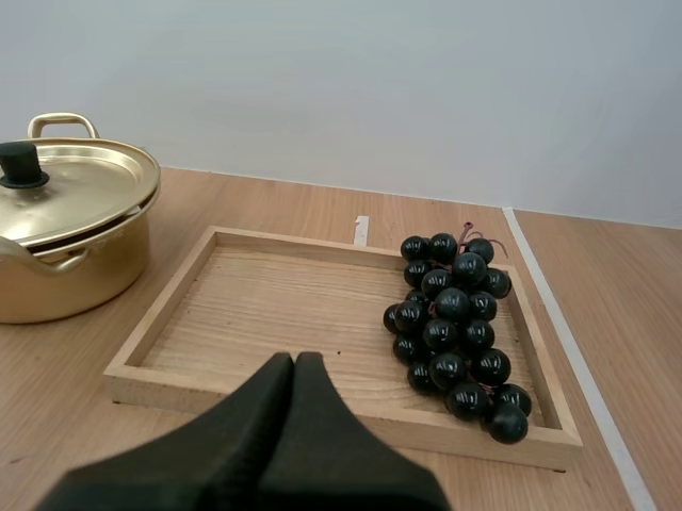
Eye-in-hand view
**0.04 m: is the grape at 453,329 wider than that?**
no

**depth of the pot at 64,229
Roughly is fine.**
Depth: 25 cm.

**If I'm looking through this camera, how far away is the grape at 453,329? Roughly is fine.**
It's roughly 24 cm from the lens.

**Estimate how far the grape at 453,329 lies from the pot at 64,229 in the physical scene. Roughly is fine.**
Around 24 cm, point to point.

